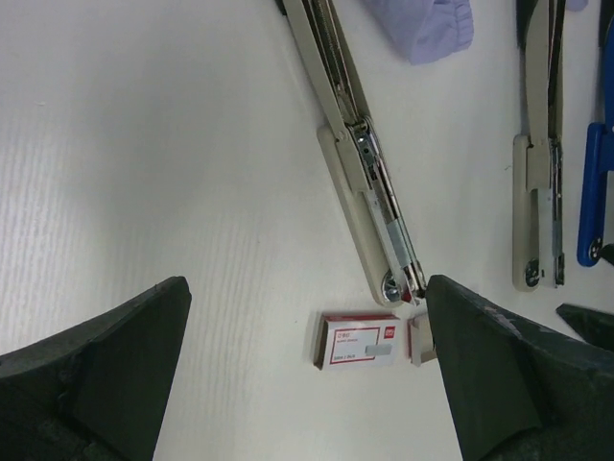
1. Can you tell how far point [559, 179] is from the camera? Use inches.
14.1 in
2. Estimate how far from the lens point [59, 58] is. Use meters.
0.209 m
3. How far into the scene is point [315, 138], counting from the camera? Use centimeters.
27.9 cm
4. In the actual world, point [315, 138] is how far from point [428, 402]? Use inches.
10.3 in
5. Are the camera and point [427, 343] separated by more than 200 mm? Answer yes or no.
yes
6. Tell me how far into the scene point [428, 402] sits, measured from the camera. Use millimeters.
375 mm
